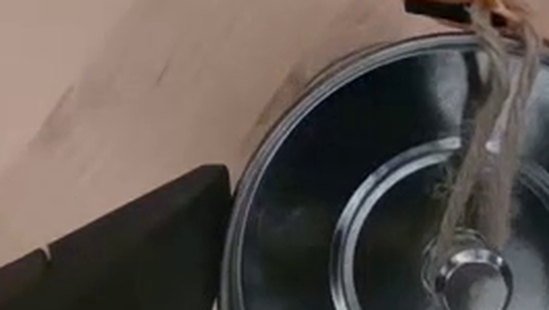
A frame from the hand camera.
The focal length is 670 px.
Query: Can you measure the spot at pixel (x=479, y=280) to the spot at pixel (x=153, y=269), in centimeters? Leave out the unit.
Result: 4
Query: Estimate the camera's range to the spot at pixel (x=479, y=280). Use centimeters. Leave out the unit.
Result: 9
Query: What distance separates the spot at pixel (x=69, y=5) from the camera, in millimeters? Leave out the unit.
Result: 191
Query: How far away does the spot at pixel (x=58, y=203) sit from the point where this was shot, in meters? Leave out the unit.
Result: 0.20
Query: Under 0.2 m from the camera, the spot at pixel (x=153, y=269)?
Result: Yes
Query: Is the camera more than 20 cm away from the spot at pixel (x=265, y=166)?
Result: No
